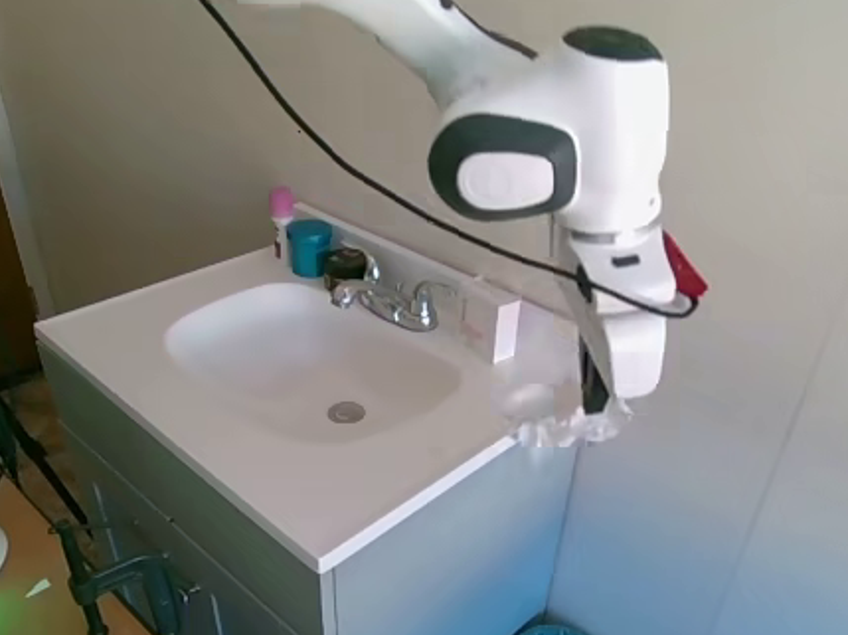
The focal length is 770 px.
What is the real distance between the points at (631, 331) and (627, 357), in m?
0.02
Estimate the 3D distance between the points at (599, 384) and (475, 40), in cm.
31.1
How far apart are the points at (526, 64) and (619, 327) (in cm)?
19.7
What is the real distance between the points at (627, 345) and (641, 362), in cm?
2.0
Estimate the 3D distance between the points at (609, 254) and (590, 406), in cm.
19.3
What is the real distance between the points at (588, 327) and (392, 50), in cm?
27.5
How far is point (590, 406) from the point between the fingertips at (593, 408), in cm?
1.6
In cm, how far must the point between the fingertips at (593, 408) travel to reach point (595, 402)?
1.9
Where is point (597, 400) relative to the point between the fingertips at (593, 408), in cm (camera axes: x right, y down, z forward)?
-0.1, -0.7, -2.0
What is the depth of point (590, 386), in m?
0.71
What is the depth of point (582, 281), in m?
0.59
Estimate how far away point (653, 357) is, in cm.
59.0
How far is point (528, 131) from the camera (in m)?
0.53
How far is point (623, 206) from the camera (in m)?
0.57
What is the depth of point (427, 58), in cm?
62.1
